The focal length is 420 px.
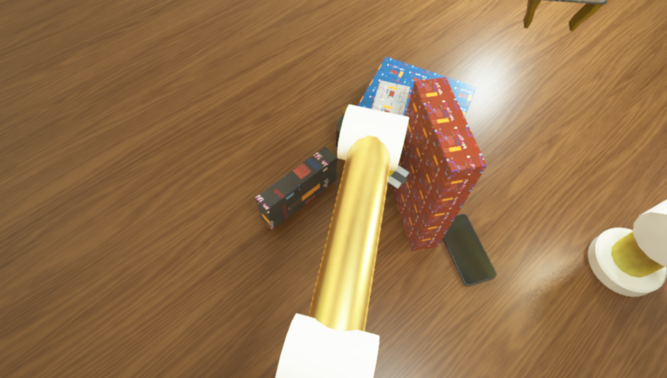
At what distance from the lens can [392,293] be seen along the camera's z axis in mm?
833

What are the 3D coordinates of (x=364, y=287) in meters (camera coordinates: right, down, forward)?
(0.031, 0.097, 0.421)

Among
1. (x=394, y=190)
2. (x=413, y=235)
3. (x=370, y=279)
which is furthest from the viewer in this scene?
(x=394, y=190)

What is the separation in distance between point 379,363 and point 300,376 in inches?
17.79

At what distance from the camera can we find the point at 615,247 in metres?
0.841

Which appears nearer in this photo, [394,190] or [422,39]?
[394,190]

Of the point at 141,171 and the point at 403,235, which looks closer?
the point at 403,235

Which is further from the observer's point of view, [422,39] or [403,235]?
[422,39]

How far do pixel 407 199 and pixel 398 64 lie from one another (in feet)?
1.255

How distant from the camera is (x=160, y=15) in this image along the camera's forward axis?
1.229 metres

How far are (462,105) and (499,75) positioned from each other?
239mm

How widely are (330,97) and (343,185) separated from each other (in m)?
0.632

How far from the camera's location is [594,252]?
2.815 ft

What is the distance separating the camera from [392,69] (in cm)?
103.7

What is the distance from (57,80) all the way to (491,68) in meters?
1.145

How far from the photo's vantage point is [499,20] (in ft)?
4.109

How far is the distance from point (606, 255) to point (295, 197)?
63.5cm

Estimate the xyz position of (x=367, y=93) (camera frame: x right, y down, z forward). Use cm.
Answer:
(8.0, -22.4, 99.6)

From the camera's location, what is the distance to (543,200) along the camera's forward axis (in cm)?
94.8

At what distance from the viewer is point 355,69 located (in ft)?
3.732

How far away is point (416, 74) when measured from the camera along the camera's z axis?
1.031 metres

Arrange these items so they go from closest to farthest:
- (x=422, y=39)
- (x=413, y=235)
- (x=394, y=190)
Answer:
(x=413, y=235)
(x=394, y=190)
(x=422, y=39)

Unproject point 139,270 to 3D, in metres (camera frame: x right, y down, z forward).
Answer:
(-0.386, 0.162, 0.844)
